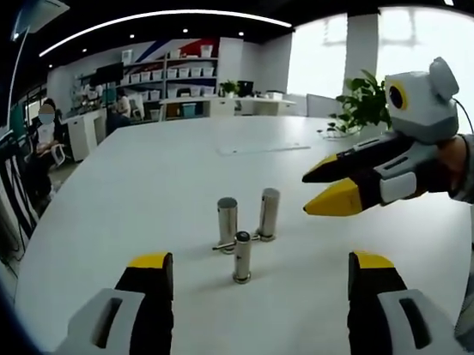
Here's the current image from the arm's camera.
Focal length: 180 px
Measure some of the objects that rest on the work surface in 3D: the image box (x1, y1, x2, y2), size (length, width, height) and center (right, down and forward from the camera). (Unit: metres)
1. metal cylinder: [233, 232, 252, 284], [0.014, 0.012, 0.063], [0.003, 0.076, 0.150] m

